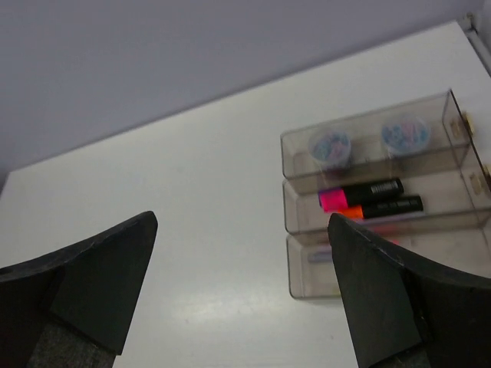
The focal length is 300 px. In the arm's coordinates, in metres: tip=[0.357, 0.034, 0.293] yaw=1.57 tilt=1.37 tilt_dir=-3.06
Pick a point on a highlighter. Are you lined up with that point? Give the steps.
Highlighter: at (338, 198)
Where the gripper would land if it went straight down: (340, 292)
Error right in the picture ≈ 0.017 m
Error up in the picture ≈ 0.115 m
Picture right, in the arm's axes = (cos(yaw), sin(yaw)) = (cos(1.57), sin(1.57)) = (0.001, 1.000)
Picture up, in the arm's axes = (-sin(yaw), cos(yaw)) = (-1.000, 0.001)
Move = error right × picture right + error up × picture up = 0.017 × (0.001, 1.000) + 0.115 × (-1.000, 0.001) = (-0.115, 0.017) m
Target = tip + move = (0.357, 0.034) + (-0.115, 0.017) = (0.242, 0.051) m
Length of the move = √((-0.115)² + 0.017²) = 0.116 m
Lined up (within 0.02 m)? 0.116 ≥ 0.02, so no
